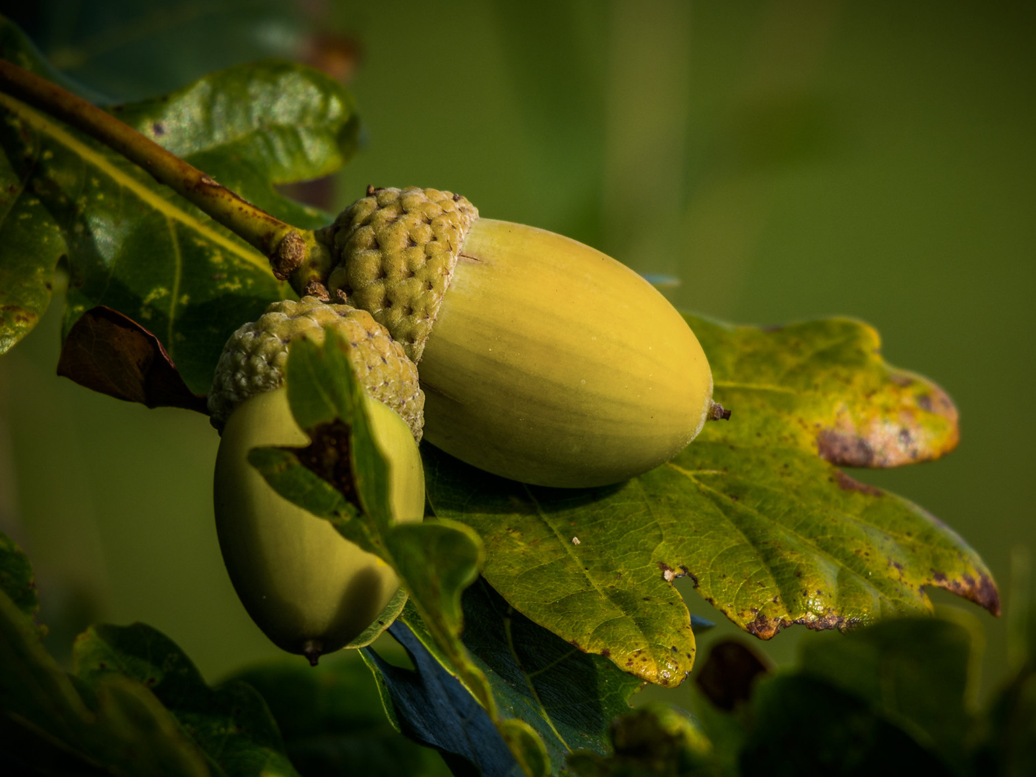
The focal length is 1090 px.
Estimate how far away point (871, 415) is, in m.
0.10
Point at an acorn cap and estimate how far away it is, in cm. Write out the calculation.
Location: (310, 321)
Edges: (223, 353), (415, 367)
Size in pixels = sqrt((415 - 223)^2 + (367 - 353)^2) = 193 px
Physical size: about 1.3 cm
Distance = focal length * physical size / size in pixels = 1090 * 1.3 / 193 = 7.3 cm
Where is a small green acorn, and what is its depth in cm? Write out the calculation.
Location: (522, 341)
Edges: (336, 220), (687, 444)
Size in pixels = sqrt((687 - 336)^2 + (444 - 220)^2) = 416 px
Physical size: about 3.0 cm
Distance = focal length * physical size / size in pixels = 1090 * 3.0 / 416 = 7.9 cm
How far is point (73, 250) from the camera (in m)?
0.09
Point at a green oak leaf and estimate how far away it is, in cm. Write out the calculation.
Location: (734, 508)
Edges: (485, 574), (953, 442)
Size in pixels = sqrt((953 - 485)^2 + (574 - 442)^2) = 486 px
Physical size: about 3.8 cm
Distance = focal length * physical size / size in pixels = 1090 * 3.8 / 486 = 8.5 cm
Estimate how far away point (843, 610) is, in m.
0.08
